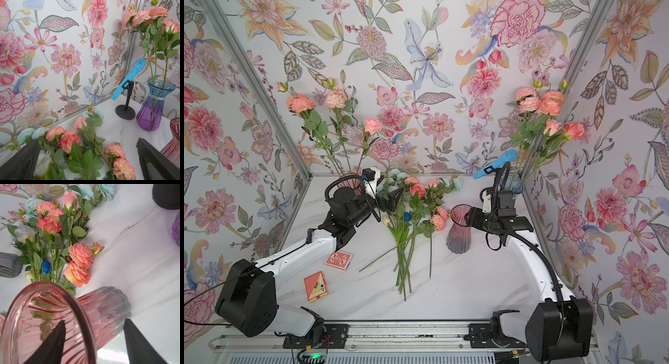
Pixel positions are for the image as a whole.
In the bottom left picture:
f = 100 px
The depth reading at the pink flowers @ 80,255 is 0.261m.
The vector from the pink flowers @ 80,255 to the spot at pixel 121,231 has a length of 0.133m.
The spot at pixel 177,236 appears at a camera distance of 0.206m.
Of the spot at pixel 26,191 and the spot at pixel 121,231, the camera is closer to the spot at pixel 121,231.
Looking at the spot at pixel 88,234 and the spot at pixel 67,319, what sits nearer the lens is the spot at pixel 67,319.
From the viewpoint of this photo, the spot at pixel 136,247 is 0.255m away.
